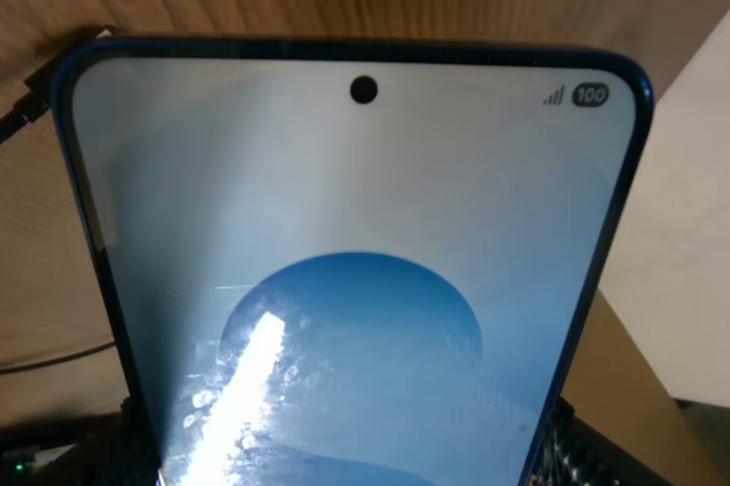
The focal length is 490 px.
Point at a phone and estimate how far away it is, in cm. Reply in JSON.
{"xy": [351, 195], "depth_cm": 6.6}
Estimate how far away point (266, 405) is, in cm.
8.2
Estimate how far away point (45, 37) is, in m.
0.140
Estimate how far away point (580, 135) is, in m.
0.062
